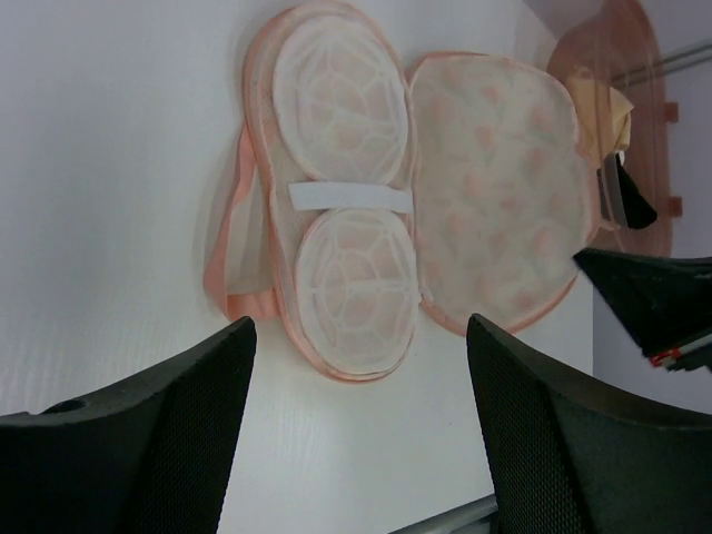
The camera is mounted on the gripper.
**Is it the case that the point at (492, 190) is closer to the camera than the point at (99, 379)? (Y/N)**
N

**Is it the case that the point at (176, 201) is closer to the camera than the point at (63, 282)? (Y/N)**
N

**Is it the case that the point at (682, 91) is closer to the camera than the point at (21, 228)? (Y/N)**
N

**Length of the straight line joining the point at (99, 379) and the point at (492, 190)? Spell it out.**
Sixteen inches

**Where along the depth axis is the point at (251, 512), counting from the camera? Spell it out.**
Thirteen inches

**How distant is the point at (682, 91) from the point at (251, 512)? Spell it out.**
Thirty-seven inches

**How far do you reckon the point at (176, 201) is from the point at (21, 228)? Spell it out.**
Three inches

